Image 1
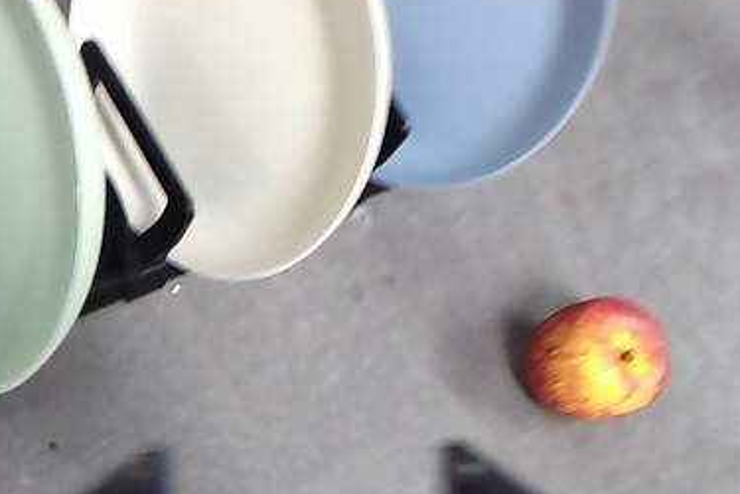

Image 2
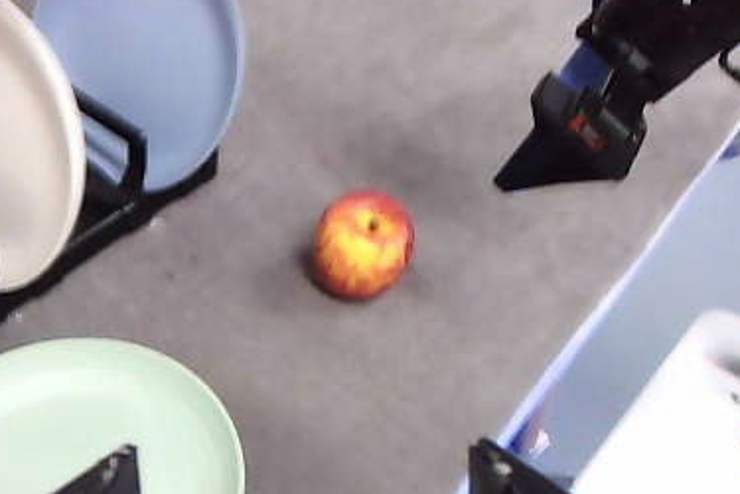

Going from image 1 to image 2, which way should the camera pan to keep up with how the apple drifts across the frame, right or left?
left

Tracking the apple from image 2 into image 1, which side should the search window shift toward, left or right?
right

